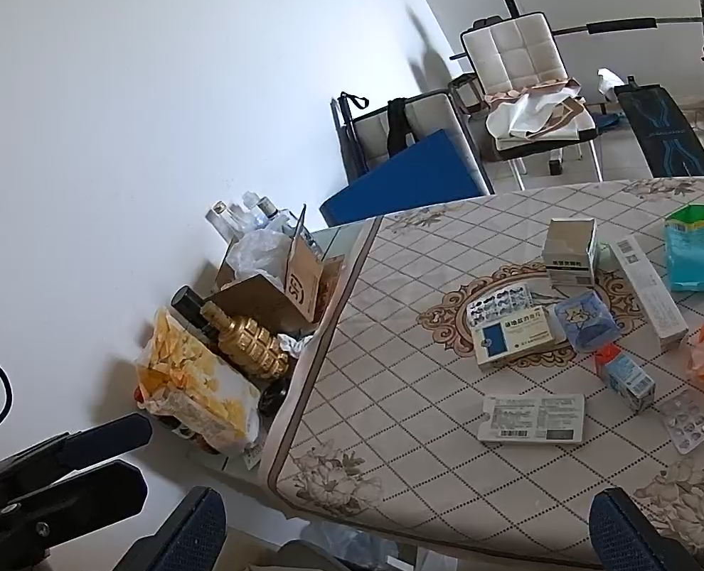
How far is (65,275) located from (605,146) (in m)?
2.346

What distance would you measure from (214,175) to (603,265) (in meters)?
0.886

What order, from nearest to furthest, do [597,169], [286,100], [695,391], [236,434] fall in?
[695,391] < [236,434] < [286,100] < [597,169]

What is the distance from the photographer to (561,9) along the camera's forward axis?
5.548ft

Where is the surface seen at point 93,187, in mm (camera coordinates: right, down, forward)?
(-545, -229, 796)

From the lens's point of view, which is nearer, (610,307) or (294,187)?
(610,307)

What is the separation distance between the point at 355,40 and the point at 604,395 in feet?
5.149

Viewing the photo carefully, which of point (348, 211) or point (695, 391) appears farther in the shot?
point (348, 211)

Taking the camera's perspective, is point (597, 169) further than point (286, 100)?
Yes

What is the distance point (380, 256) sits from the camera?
37.51 inches

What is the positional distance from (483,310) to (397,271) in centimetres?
23.9

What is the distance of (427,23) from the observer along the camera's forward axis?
204.6 centimetres

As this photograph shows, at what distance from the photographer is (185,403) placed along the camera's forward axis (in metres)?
0.686

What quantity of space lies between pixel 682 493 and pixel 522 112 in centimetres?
156.9

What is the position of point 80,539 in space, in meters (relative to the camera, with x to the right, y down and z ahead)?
(-0.579, 0.472, 0.655)

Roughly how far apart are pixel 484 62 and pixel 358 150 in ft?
2.624

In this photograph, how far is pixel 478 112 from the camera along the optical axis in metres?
1.876

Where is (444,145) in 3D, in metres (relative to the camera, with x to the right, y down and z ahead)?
(0.264, -0.431, 1.260)

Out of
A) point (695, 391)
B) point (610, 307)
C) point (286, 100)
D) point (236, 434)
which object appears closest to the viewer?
point (695, 391)

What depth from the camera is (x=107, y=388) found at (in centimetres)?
78.1

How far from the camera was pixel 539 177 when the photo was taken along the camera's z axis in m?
1.993

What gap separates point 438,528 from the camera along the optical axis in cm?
49.0

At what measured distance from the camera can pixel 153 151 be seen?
91.0 cm
